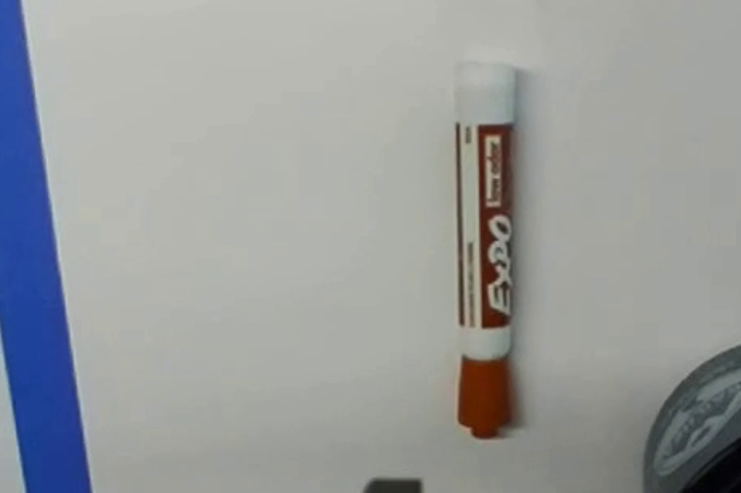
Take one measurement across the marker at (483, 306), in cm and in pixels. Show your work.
Actual size ≈ 12.1 cm
Opposite edges: (482, 437), (486, 63)
Size in pixels = sqrt((486 - 482)^2 + (437 - 63)^2) = 374 px
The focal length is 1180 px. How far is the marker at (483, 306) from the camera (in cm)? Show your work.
Distance = focal length * actual size / size in pixels = 1180 * 12.1 / 374 = 38.2 cm
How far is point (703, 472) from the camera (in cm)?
31.1
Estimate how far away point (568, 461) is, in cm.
40.9
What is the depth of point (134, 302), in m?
0.395
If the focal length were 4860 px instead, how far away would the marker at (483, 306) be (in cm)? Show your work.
Distance = focal length * actual size / size in pixels = 4860 * 12.1 / 374 = 157.2 cm
